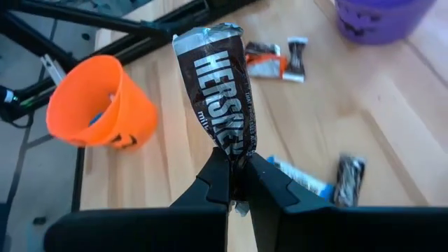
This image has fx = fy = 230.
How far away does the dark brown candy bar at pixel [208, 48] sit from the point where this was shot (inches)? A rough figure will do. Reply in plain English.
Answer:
That's 3 in.
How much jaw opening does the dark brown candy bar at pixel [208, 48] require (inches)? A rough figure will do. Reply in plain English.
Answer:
Around 1 in across.
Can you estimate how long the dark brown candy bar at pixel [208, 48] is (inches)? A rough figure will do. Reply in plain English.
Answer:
2 in end to end.
